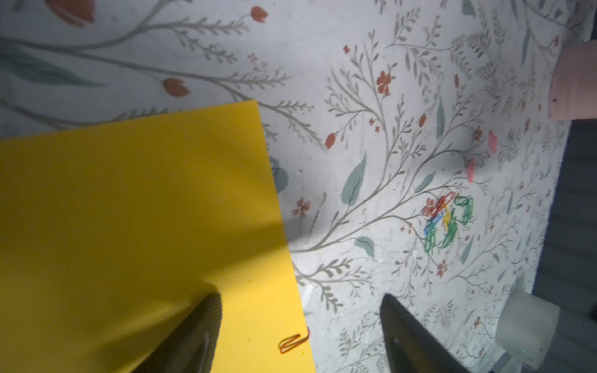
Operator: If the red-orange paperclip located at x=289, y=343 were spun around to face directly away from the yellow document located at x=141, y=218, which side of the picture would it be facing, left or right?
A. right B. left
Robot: A
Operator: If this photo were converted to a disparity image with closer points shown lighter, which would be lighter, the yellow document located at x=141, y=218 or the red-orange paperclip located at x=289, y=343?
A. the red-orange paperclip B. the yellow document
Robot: B
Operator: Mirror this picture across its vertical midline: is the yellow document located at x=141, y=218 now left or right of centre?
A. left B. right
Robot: B
